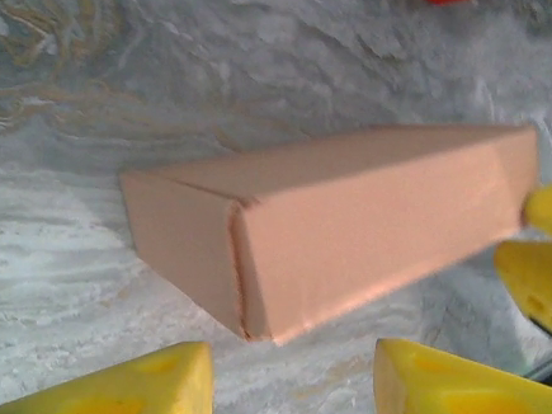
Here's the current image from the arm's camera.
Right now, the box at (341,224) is 6 centimeters from the gripper tips.
